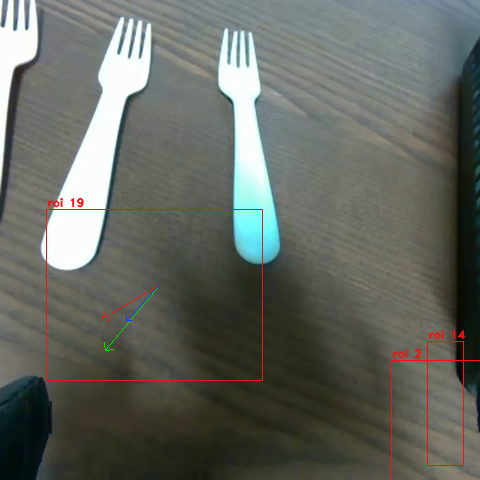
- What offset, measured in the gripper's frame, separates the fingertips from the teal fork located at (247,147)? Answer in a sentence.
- 1.4 cm to the left, 1.2 cm up and 17.2 cm forward to get there.
